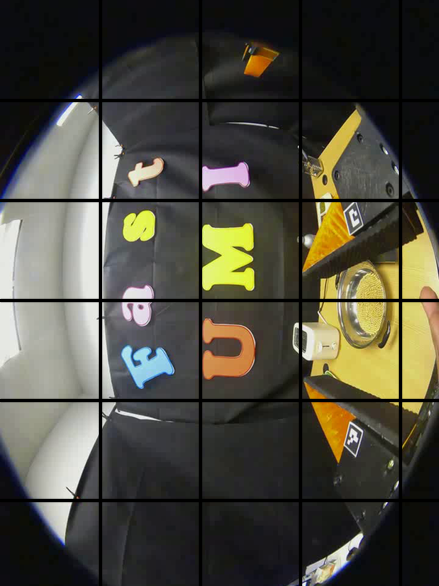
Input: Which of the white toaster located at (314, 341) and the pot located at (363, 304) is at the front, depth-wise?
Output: the pot
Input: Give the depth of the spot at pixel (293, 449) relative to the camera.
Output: roughly 24.0 in
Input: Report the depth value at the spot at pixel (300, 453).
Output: roughly 22.7 in
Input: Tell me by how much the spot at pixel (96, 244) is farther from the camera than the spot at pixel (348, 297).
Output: roughly 23.1 in
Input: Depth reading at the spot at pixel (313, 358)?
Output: roughly 22.4 in
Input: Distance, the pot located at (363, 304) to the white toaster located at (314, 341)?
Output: roughly 9.0 in
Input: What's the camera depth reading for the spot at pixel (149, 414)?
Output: roughly 34.7 in
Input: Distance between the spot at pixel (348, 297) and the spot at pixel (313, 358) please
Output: roughly 9.9 in
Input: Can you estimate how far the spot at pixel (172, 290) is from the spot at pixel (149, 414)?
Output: roughly 28.2 in
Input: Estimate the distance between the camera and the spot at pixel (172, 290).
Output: roughly 37.6 in
